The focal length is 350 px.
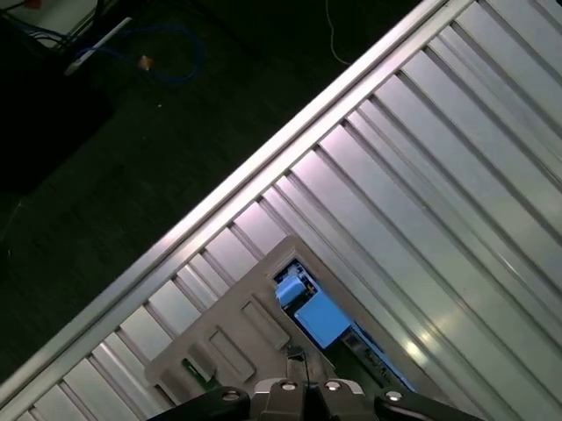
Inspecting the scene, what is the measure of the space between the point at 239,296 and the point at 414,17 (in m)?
0.344

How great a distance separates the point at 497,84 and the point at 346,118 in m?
0.163

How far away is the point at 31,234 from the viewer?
3.763 ft

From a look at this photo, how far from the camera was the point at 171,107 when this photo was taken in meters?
1.171

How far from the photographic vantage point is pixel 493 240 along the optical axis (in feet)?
1.163

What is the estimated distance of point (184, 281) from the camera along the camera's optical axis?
0.356 meters

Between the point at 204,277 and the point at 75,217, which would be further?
the point at 75,217

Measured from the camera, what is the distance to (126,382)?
1.149 ft

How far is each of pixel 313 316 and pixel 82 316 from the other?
27.6 cm

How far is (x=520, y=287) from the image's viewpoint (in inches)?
13.87

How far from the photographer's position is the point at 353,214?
0.358 meters

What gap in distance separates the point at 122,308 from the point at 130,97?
3.345ft

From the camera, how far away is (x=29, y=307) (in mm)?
1134

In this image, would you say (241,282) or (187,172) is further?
(187,172)

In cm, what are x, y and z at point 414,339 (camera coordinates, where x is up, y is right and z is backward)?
(-12.7, 13.6, -35.1)

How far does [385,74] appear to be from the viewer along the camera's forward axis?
1.191 ft

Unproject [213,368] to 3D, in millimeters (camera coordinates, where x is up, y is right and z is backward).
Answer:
(-151, -66, -337)

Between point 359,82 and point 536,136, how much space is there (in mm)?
193

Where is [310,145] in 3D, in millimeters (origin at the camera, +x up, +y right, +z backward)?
(72, 30, -361)

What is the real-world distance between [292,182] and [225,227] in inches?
3.31

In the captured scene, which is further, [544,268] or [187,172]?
[187,172]
